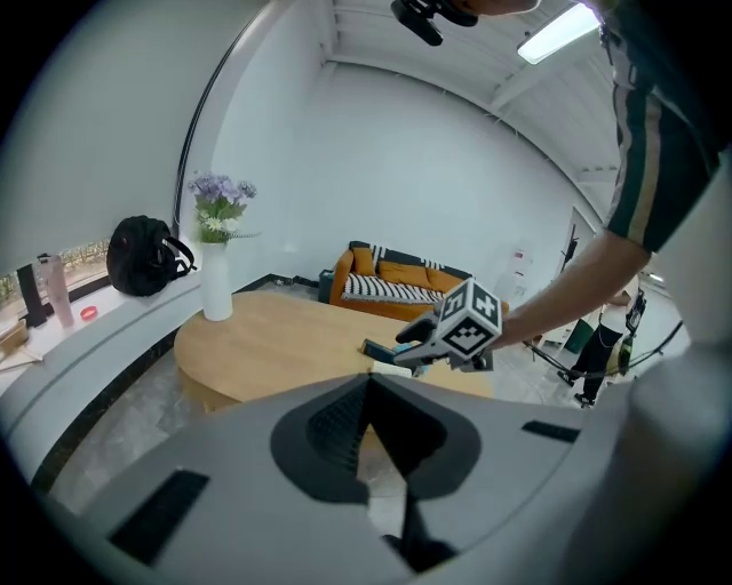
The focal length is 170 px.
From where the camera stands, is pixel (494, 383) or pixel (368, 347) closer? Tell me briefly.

Between pixel (494, 383) and pixel (368, 347), the one more in the foreground is pixel (368, 347).

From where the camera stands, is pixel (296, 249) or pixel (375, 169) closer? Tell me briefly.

Between pixel (296, 249) and pixel (375, 169), the one more in the foreground is pixel (375, 169).

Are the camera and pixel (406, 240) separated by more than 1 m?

Yes

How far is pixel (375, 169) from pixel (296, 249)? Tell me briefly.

From pixel (375, 169) to pixel (296, 249) it is 1.22 m.

